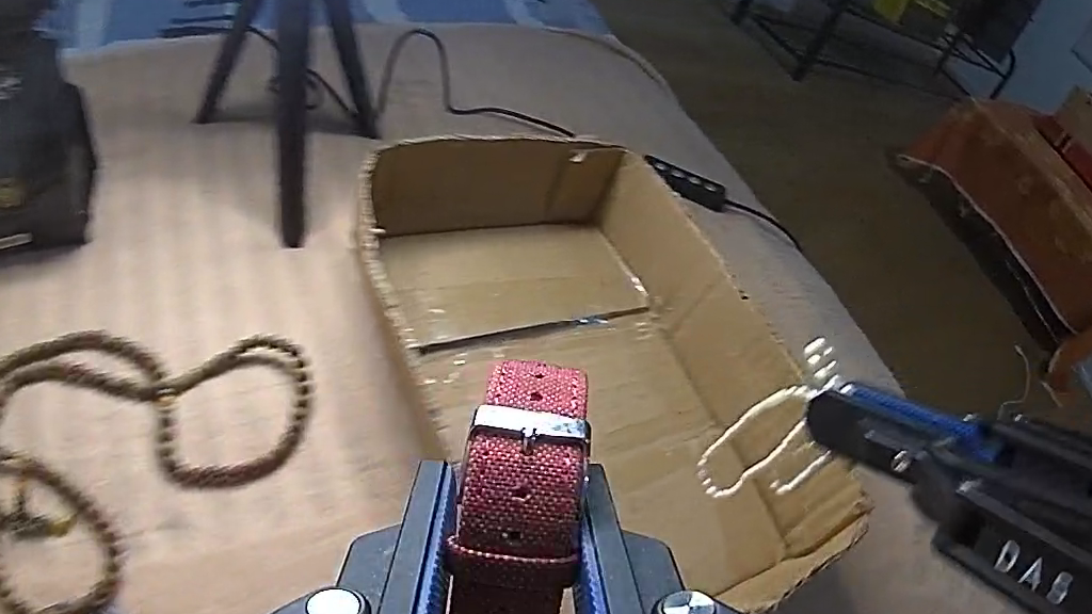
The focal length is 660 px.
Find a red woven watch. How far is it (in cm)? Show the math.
Position in the image: (519, 484)
Edges: (457, 513), (578, 538)
Apparent size = √((578 - 457)² + (538 - 513)²) = 124 px
Actual size ≈ 1.9 cm
Depth = focal length · actual size / apparent size = 660 · 1.9 / 124 = 10.1 cm
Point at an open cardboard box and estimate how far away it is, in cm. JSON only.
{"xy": [717, 279], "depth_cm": 33.7}
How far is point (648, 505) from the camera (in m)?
0.294
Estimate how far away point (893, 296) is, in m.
1.100
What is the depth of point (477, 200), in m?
0.369
